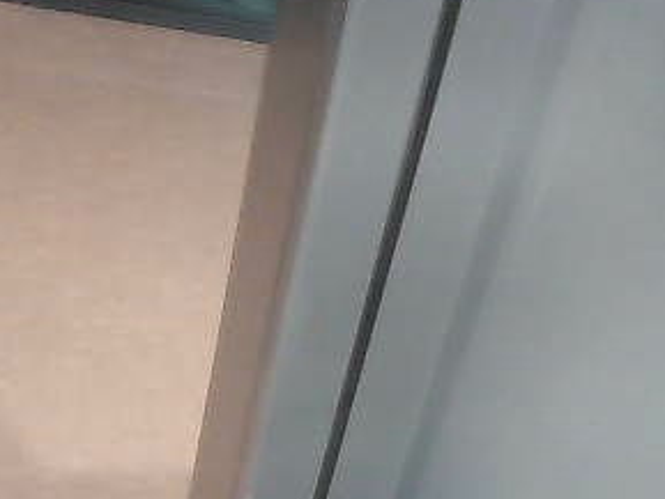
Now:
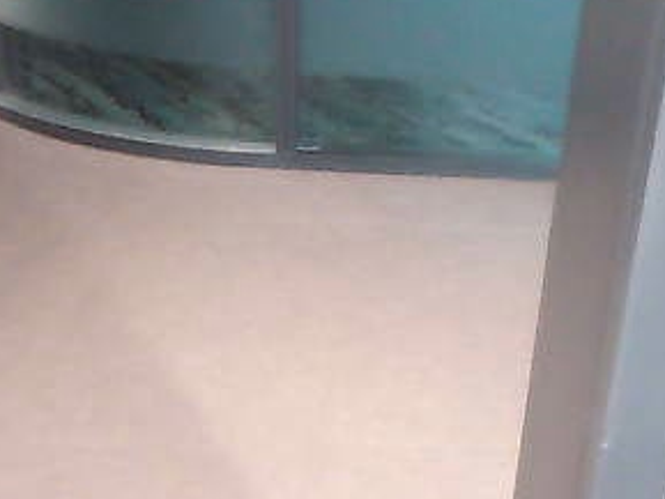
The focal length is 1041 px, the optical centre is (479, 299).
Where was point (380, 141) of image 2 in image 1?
out of view
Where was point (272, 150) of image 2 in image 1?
out of view
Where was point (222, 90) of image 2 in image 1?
out of view
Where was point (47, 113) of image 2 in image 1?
out of view
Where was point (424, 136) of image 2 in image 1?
out of view
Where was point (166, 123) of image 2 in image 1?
out of view
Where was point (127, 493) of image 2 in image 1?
out of view
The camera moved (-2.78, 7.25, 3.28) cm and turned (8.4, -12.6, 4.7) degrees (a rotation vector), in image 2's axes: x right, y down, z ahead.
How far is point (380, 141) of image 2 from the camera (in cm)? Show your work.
Same point in image 1: out of view, so can't triangulate
Depth ≈ 224.8 cm
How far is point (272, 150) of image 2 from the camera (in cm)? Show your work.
Same point in image 1: out of view, so can't triangulate
Depth ≈ 220.1 cm
